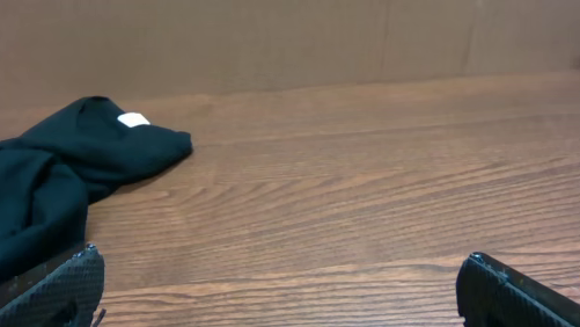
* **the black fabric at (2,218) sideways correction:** left 25.0 cm
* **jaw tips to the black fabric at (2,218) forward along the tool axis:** 19.3 cm
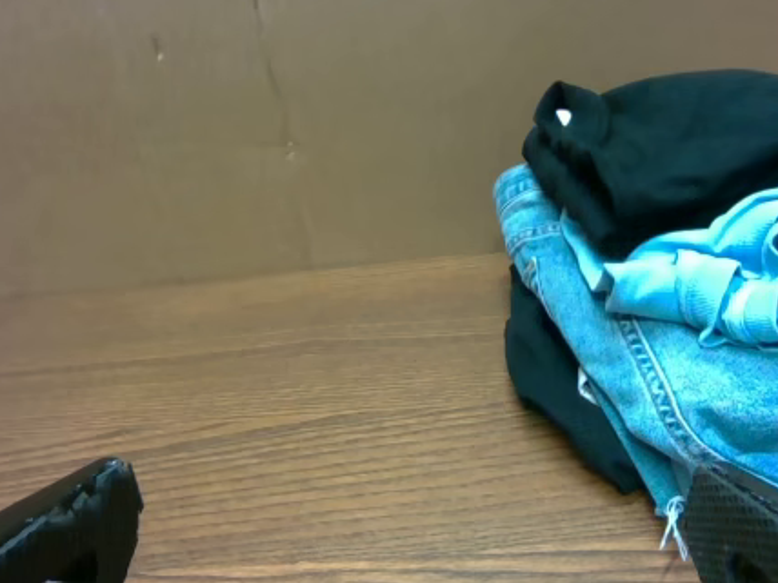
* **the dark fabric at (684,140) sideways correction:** right 17.2 cm
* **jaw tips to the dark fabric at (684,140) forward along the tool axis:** 30.6 cm
